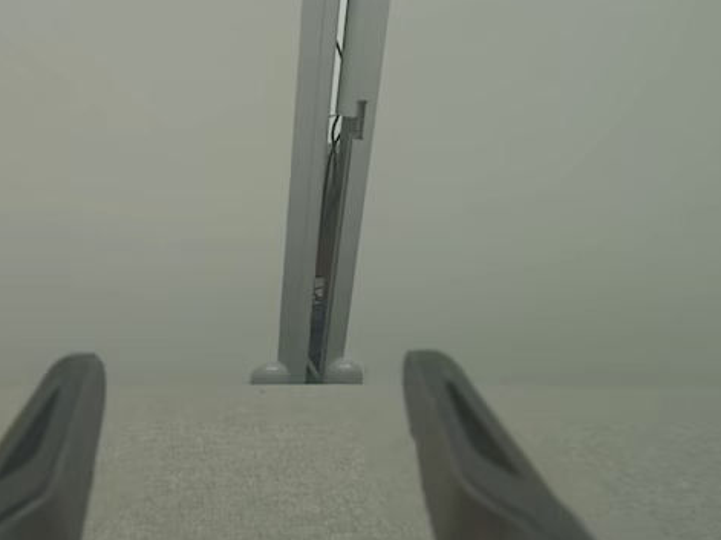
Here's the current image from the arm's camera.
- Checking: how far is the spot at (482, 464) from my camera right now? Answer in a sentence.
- Along the camera's viewing axis, the spot at (482, 464) is 8.5 centimetres out.
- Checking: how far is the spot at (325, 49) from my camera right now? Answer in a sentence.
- Along the camera's viewing axis, the spot at (325, 49) is 65.4 centimetres out.
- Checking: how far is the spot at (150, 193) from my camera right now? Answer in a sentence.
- Along the camera's viewing axis, the spot at (150, 193) is 66.1 centimetres out.
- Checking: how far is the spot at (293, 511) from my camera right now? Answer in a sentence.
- Along the camera's viewing axis, the spot at (293, 511) is 32.5 centimetres out.
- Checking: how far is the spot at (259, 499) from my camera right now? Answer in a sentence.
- Along the camera's viewing axis, the spot at (259, 499) is 33.1 centimetres out.
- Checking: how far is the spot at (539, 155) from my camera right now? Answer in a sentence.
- Along the camera's viewing axis, the spot at (539, 155) is 72.9 centimetres out.
